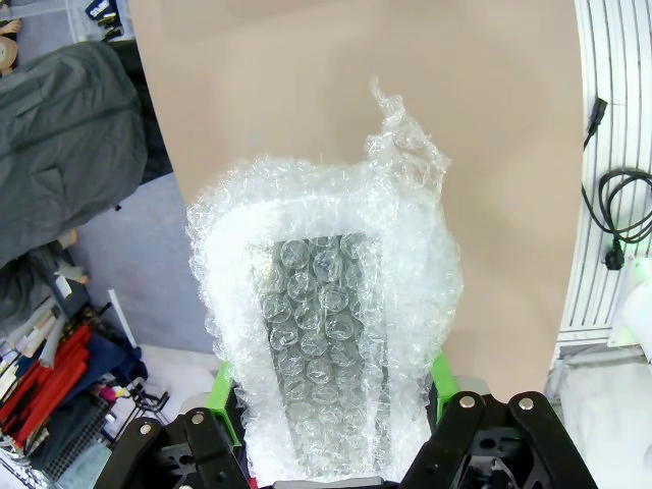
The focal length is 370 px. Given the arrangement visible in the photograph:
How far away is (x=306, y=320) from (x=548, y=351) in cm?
60.7

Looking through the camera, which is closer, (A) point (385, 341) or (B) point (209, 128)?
(A) point (385, 341)

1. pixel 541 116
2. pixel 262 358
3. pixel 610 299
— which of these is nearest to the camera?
pixel 262 358

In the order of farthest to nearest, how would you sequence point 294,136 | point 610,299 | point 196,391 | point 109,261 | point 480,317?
1. point 196,391
2. point 109,261
3. point 610,299
4. point 480,317
5. point 294,136

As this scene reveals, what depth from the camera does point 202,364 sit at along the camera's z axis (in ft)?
8.146

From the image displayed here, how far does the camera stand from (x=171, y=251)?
1979mm

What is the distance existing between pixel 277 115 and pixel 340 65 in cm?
10.9

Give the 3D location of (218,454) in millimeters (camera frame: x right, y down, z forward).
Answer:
(-30, 55, 87)

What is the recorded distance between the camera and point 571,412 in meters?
1.434

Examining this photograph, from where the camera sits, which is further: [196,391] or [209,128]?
[196,391]

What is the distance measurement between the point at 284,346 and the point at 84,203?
58.8 centimetres

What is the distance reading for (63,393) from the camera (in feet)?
6.837

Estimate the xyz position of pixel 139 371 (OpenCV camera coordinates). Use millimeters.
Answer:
(-1653, 1055, 2815)

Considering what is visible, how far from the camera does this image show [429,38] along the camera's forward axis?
1.209 feet

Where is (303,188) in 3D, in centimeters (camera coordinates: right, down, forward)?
(-0.7, -1.7, 10.4)

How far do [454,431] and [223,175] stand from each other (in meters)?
0.514

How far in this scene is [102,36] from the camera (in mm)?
1299

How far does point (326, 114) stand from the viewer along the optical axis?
450 mm

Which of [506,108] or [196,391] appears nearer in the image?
[506,108]

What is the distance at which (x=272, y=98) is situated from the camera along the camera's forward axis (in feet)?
1.496

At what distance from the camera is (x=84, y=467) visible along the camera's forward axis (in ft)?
7.091

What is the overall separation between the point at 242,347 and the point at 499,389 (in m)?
0.663

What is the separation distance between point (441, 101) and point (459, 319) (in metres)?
0.337
